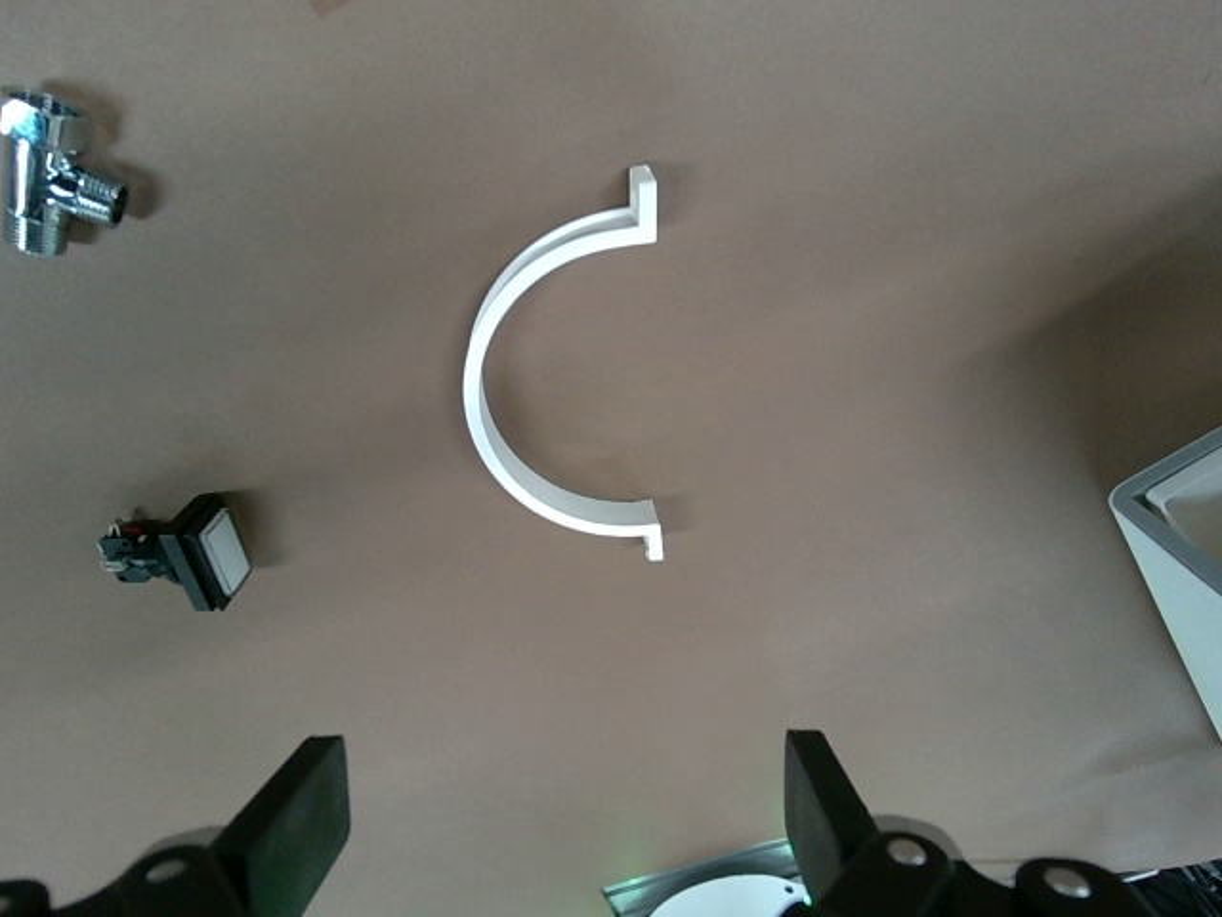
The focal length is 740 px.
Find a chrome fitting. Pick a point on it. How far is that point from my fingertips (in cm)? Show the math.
Where the fingertips would meet: pixel (570, 746), depth ≈ 16.4 cm
Chrome fitting: pixel (48, 191), depth ≈ 27.5 cm
Forward = object depth - fingertip depth = 27.5 - 16.4 = 11.1 cm
Right of the fingertips ≈ -20.3 cm
Down from the fingertips ≈ -16.5 cm
Distance = sqrt(forward^2 + right^2 + down^2) = sqrt(11.1^2 + (-20.3)^2 + (-16.5)^2) = 28.4 cm
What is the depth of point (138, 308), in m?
0.316
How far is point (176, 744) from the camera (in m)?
0.455
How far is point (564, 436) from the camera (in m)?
0.376
